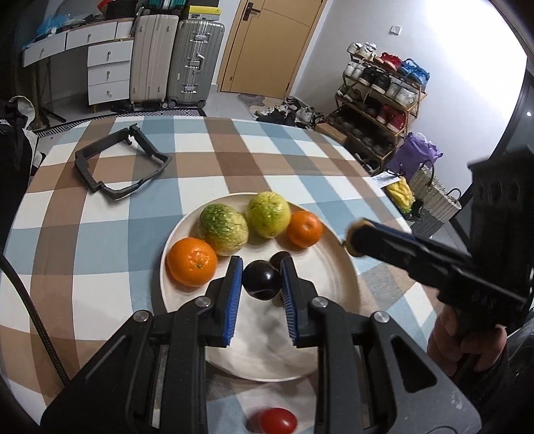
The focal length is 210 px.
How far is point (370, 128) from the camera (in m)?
1.426
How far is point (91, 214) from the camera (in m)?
0.177
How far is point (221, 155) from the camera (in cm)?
32.4
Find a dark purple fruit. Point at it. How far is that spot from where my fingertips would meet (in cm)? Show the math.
Where the fingertips would meet: at (261, 262), depth ≈ 13.1 cm
Dark purple fruit: at (260, 281), depth ≈ 11.0 cm
Ahead = object depth - fingertip depth = 11.0 - 13.1 = -2.1 cm
Right of the fingertips ≈ 0.0 cm
Down from the fingertips ≈ 0.6 cm
Distance = sqrt(ahead^2 + right^2 + down^2) = sqrt((-2.1)^2 + 0.0^2 + 0.6^2) = 2.2 cm
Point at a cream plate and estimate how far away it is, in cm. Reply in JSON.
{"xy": [340, 280], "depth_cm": 21.0}
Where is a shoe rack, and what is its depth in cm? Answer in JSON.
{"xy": [380, 97], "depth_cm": 123.8}
